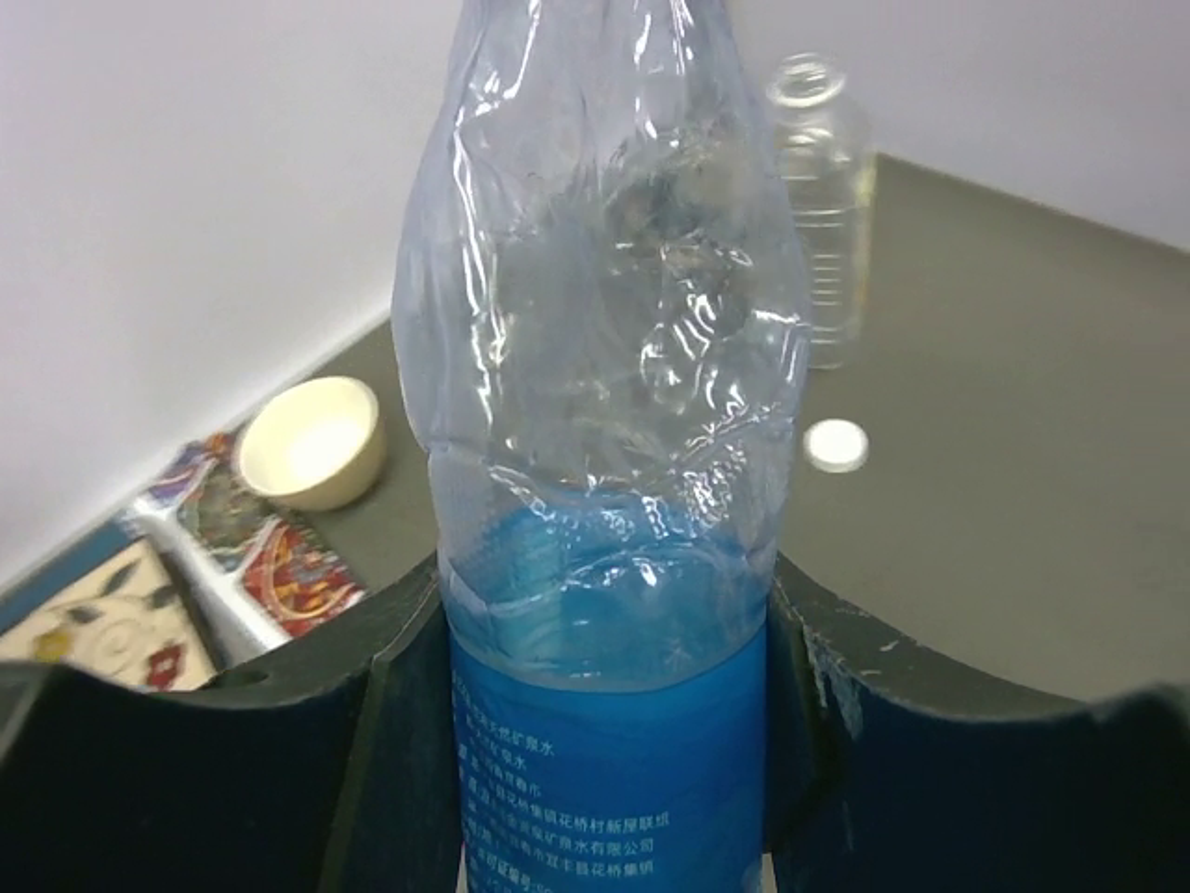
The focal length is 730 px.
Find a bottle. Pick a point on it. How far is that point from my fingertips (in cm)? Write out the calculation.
Where the fingertips would meet: at (609, 541), depth ≈ 14.9 cm
Bottle: at (824, 131), depth ≈ 43.5 cm
Forward = object depth - fingertip depth = 43.5 - 14.9 = 28.6 cm
Right of the fingertips ≈ 13.2 cm
Down from the fingertips ≈ -21.0 cm
Straight-line distance = √(forward² + right² + down²) = √(28.6² + 13.2² + (-21.0)²) = 37.9 cm
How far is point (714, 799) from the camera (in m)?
0.091
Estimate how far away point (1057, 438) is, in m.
0.494
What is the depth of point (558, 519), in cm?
8.3
